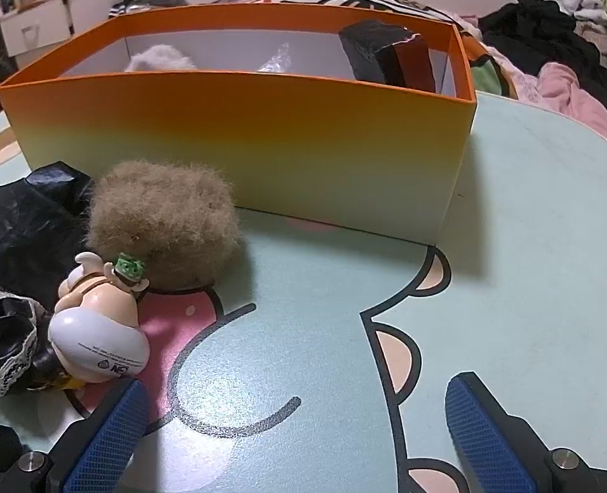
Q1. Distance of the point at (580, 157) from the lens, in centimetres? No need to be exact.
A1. About 22 centimetres.

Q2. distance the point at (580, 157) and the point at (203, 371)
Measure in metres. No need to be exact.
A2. About 0.28 metres.

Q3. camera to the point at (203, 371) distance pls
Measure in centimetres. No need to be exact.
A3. About 12 centimetres.

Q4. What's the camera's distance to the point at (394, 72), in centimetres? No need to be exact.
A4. About 16 centimetres.

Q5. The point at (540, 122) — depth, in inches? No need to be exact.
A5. About 10 inches.

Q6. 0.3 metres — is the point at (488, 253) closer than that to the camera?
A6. Yes.

